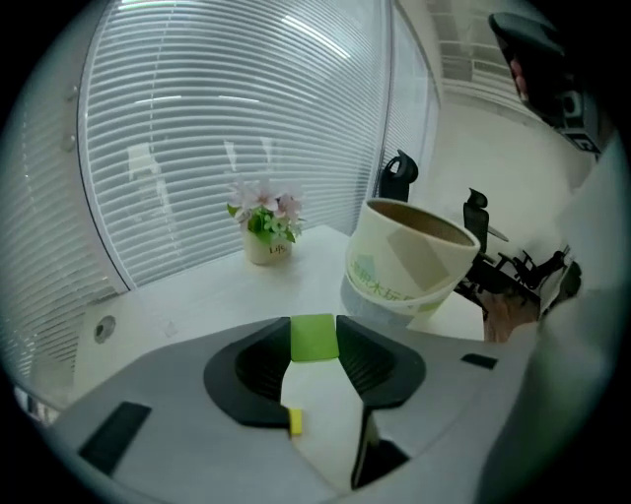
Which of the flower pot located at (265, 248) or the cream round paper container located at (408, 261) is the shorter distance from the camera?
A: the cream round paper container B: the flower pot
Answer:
A: the cream round paper container
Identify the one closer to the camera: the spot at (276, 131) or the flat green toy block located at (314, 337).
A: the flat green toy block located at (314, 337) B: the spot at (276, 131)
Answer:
A: the flat green toy block located at (314, 337)
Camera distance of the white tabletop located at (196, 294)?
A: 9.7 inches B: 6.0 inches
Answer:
A: 9.7 inches
